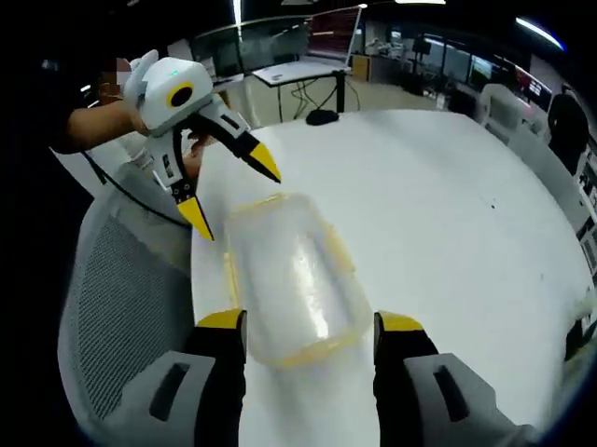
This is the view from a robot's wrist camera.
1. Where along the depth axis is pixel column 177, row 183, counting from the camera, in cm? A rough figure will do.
Looks like 16 cm.
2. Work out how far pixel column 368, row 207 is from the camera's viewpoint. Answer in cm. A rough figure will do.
Approximately 31 cm.
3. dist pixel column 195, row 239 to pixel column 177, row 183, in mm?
161 mm or so.
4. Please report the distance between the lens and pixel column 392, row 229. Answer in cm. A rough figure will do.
That's 28 cm.
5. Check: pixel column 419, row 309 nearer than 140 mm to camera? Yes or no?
no
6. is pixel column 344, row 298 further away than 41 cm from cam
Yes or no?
no
